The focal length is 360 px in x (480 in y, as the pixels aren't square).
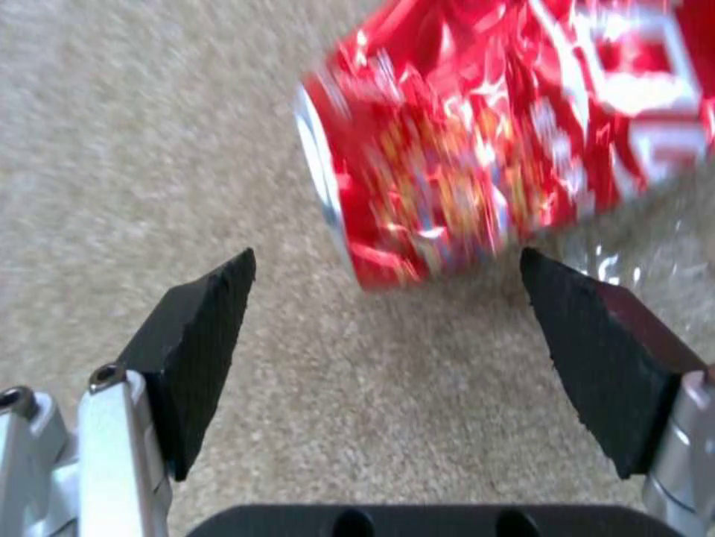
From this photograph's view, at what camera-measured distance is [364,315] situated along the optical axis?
15.0cm

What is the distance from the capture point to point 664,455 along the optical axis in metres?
0.07

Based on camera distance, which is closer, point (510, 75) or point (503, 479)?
point (510, 75)

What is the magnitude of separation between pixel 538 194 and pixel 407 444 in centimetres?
8.5

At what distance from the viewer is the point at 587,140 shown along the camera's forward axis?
0.331ft

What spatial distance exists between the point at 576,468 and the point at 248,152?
6.51 inches

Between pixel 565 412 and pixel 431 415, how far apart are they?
0.157 feet

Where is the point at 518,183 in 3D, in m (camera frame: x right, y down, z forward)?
(0.046, -0.018, 0.103)

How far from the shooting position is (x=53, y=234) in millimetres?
194

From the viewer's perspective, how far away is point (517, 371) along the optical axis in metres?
0.14

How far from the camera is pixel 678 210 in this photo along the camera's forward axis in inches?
5.01

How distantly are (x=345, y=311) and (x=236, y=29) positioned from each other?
11.7 centimetres

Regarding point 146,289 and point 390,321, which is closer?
point 390,321

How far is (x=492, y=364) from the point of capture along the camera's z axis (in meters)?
0.14

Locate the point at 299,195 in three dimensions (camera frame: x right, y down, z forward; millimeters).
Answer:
(-26, -24, 162)

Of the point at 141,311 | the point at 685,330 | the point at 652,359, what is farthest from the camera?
the point at 141,311

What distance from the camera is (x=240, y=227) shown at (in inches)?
6.60
